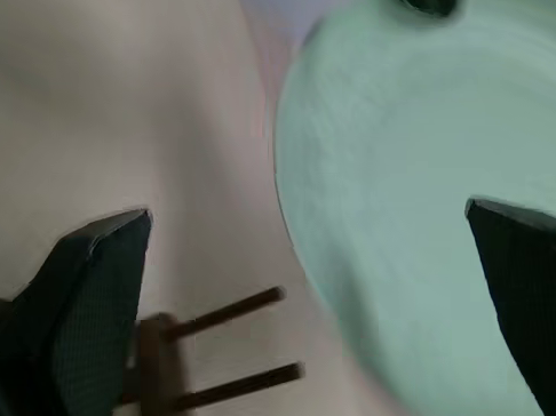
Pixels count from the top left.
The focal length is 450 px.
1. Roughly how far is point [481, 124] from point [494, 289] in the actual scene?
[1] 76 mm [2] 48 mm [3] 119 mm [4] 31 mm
3
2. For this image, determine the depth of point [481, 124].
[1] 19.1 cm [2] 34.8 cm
1
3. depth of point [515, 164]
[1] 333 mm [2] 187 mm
2
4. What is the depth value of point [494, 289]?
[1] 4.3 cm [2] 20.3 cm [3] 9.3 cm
3
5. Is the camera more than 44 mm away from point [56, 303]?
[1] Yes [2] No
1
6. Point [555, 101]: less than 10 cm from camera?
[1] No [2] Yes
1
